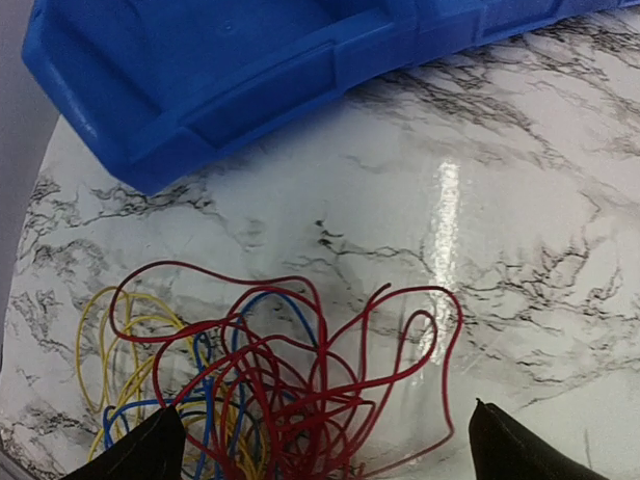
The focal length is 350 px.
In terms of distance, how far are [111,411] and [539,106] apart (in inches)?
12.58

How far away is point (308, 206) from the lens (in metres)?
0.180

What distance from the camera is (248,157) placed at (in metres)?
0.192

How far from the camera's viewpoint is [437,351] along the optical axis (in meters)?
0.153

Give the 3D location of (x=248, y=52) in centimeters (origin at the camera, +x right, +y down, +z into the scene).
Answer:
(-4.6, -12.2, 20.3)

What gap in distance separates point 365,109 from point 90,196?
0.191 m

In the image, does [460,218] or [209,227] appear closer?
[460,218]

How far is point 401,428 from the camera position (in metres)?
0.147

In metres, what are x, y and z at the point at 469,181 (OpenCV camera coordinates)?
(0.077, -0.031, 0.169)

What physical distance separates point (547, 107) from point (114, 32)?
27.2 centimetres

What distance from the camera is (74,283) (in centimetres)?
19.6

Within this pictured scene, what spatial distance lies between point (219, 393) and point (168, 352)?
0.038 metres

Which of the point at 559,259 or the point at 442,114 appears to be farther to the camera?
the point at 442,114

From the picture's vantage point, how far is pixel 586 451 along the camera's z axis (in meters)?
0.125

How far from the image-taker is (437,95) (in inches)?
7.20

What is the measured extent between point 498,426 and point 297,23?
0.783 ft

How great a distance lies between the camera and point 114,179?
208 mm

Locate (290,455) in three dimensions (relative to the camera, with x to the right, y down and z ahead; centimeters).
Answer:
(-1.5, 10.5, 14.9)

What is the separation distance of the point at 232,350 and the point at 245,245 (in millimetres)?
55

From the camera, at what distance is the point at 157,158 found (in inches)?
5.61
